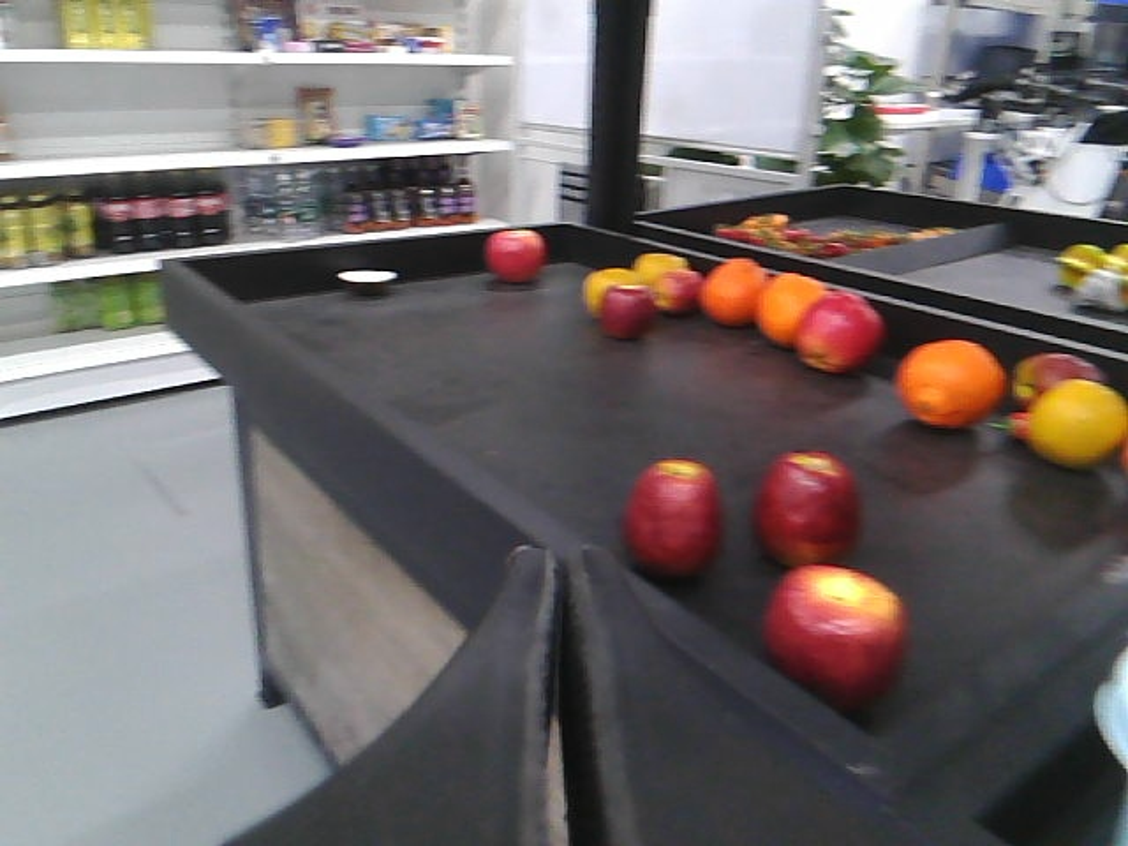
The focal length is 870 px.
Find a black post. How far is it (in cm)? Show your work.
Position in the image: (617, 66)
Edge pixels: (590, 113), (638, 115)
Span in pixels = √((638 − 590)² + (115 − 113)²) = 48 px
Real span ≈ 8.3 cm
Depth = focal length × real span / span in pixels = 870 × 8.3 / 48 = 150.4 cm
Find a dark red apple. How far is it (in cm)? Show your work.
Position in the image: (515, 251)
Edge pixels: (485, 256), (545, 256)
Span in pixels = 545 − 485 = 60 px
Real span ≈ 9.8 cm
Depth = focal length × real span / span in pixels = 870 × 9.8 / 60 = 142.1 cm
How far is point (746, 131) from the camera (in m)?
2.135
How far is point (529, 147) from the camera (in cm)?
293.4
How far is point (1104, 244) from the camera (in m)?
1.640
